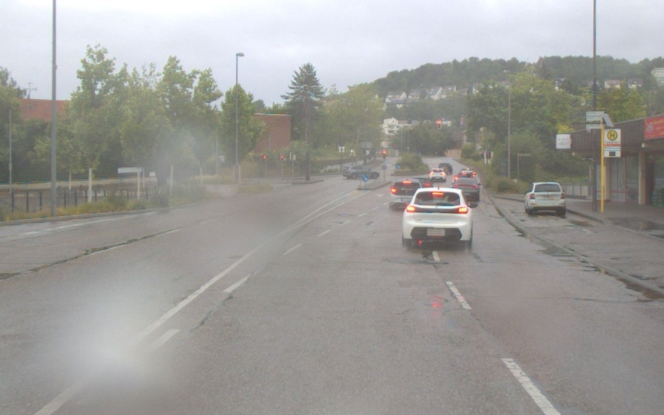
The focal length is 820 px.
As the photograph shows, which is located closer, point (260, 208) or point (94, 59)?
point (94, 59)

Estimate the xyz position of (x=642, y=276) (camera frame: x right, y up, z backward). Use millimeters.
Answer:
(5463, -1163, -14340)

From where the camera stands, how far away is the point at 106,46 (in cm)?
3406

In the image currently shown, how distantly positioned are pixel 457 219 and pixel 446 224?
305 millimetres

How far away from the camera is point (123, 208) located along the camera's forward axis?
34874 millimetres

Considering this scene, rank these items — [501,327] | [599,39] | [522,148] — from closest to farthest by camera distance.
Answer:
[501,327], [599,39], [522,148]

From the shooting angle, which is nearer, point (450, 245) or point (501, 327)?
point (501, 327)

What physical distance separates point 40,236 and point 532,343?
15.8 m

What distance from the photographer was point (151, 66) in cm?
3936

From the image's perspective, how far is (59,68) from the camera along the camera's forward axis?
30007 mm

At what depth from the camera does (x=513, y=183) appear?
6454 centimetres

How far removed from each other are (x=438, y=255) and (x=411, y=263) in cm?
170

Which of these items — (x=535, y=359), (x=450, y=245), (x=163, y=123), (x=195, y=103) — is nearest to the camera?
(x=535, y=359)

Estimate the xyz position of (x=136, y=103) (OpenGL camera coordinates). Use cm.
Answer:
(-917, 470, -3886)

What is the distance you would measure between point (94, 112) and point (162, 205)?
5.88 meters

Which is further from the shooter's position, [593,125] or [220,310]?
[593,125]

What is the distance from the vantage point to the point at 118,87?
1347 inches

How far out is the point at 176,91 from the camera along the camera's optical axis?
43.9 m

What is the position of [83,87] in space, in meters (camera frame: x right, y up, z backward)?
(-10.19, 4.68, -33.95)

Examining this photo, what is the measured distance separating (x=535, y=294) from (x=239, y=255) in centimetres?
674

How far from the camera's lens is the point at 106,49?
34141mm

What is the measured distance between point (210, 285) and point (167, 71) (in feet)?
111

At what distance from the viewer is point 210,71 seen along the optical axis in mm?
49703
